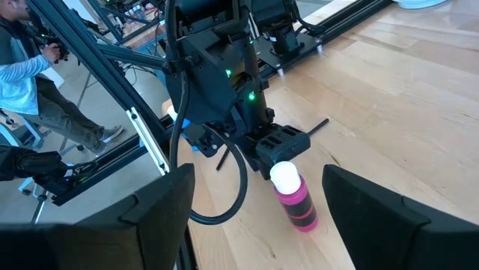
Edge to edge, how wide is the white cap at pixel (283,172)? Give it in metres. Number only.
0.026
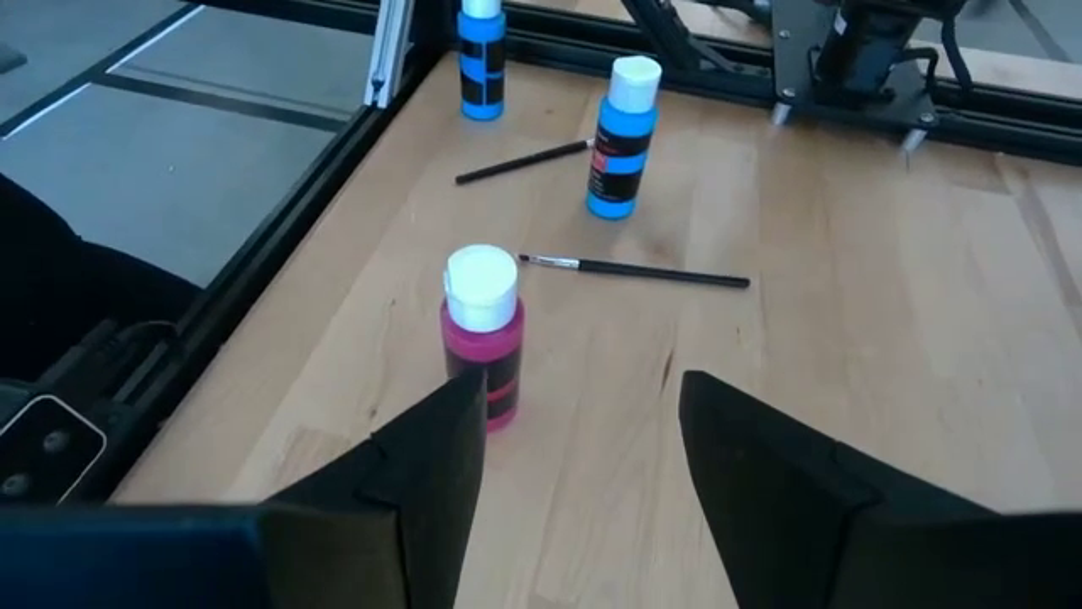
Edge to edge, how wide is the blue paint bottle at pixel (629,109)? Give it in metres. Number only.
0.030
